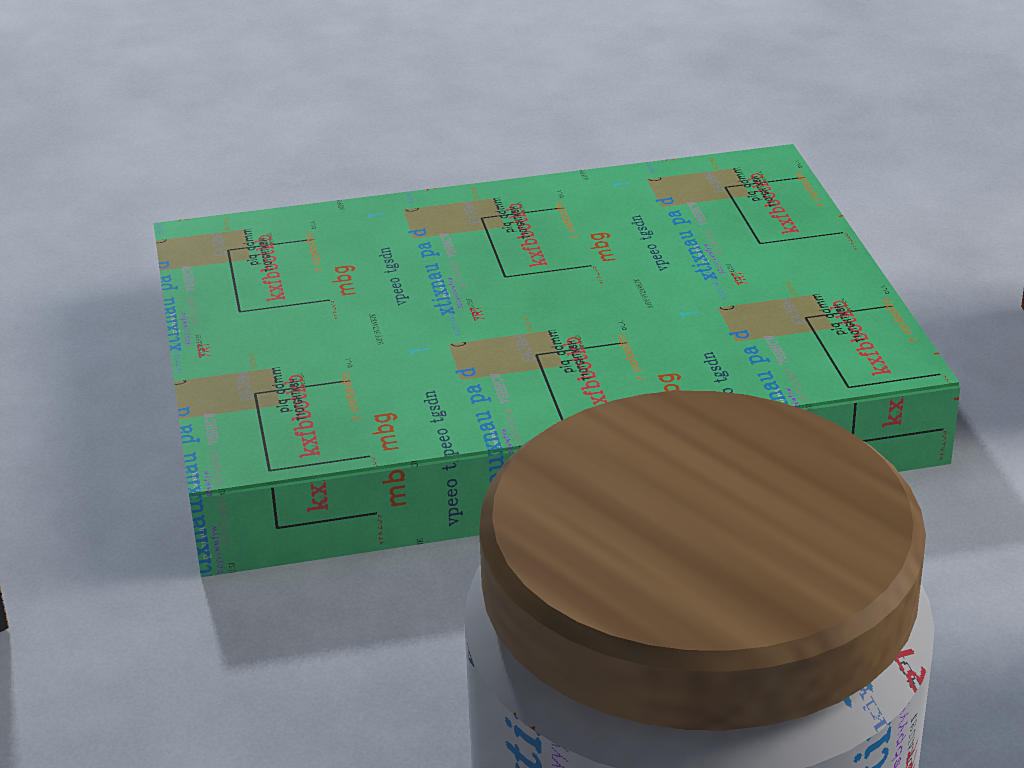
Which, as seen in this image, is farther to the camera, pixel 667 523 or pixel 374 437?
pixel 374 437

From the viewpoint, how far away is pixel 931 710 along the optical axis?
0.436 meters

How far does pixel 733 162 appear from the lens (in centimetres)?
58.9

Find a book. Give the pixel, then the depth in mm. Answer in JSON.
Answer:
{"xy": [508, 334], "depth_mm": 517}

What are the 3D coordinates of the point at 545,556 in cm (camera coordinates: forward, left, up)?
(29.5, -0.5, -2.5)

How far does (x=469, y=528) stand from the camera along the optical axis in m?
0.487

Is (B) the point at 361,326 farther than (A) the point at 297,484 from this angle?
Yes

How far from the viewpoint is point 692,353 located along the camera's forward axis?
50.8 cm

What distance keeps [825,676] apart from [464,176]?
0.373m

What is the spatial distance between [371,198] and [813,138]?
15.7 centimetres

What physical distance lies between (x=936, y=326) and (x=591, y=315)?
4.04 inches

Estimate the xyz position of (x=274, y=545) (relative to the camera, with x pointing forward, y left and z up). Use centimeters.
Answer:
(47.8, 5.6, -3.8)

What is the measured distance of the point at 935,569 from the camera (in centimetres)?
47.4

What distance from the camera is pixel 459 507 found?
0.483m

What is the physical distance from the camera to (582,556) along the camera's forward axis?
0.295 metres

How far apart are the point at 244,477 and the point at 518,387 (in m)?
0.072

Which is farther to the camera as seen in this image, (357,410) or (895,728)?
(357,410)

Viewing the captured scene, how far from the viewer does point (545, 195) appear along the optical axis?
575 mm
